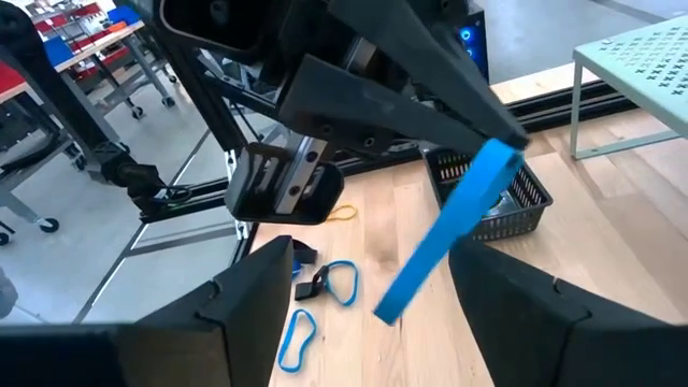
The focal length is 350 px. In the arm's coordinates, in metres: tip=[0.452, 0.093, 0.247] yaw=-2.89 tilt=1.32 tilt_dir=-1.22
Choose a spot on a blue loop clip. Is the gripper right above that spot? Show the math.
Blue loop clip: at (498, 161)
Going straight down, the gripper lands: below the image
Gap right in the image ≈ 0.039 m
Gap up in the image ≈ 0.004 m
Image right, in the arm's axes = (cos(yaw), sin(yaw)) = (cos(-2.89), sin(-2.89)) = (-0.969, -0.249)
Image up, in the arm's axes = (-sin(yaw), cos(yaw)) = (0.249, -0.969)
Move = gap right × image right + gap up × image up = 0.039 × (-0.969, -0.249) + 0.004 × (0.249, -0.969) = (-0.037, -0.014) m
New position = tip + move = (0.452, 0.093) + (-0.037, -0.014) = (0.415, 0.079) m
Distance to move = √((-0.037)² + (-0.014)²) = 0.040 m
Lined up (within 0.02 m)? 0.040 ≥ 0.02, so no
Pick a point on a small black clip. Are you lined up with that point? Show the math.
Small black clip: at (309, 289)
Going straight down, the gripper lands: below the image
Gap right in the image ≈ -0.145 m
Gap up in the image ≈ 0.206 m
Image right, in the arm's axes = (cos(yaw), sin(yaw)) = (cos(-2.89), sin(-2.89)) = (-0.969, -0.249)
Image up, in the arm's axes = (-sin(yaw), cos(yaw)) = (0.249, -0.969)
Move = gap right × image right + gap up × image up = -0.145 × (-0.969, -0.249) + 0.206 × (0.249, -0.969) = (0.192, -0.164) m
New position = tip + move = (0.452, 0.093) + (0.192, -0.164) = (0.644, -0.071) m
Distance to move = √(0.192² + (-0.164)²) = 0.253 m
Lined up (within 0.02 m)? 0.253 ≥ 0.02, so no
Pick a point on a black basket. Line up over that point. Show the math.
Black basket: at (512, 219)
Going straight down, the gripper lands: below the image
Gap right in the image ≈ 0.106 m
Gap up in the image ≈ 0.214 m
Image right, in the arm's axes = (cos(yaw), sin(yaw)) = (cos(-2.89), sin(-2.89)) = (-0.969, -0.249)
Image up, in the arm's axes = (-sin(yaw), cos(yaw)) = (0.249, -0.969)
Move = gap right × image right + gap up × image up = 0.106 × (-0.969, -0.249) + 0.214 × (0.249, -0.969) = (-0.049, -0.234) m
New position = tip + move = (0.452, 0.093) + (-0.049, -0.234) = (0.403, -0.141) m
Distance to move = √((-0.049)² + (-0.234)²) = 0.239 m
Lined up to begin with (within 0.02 m)? 0.239 ≥ 0.02, so no
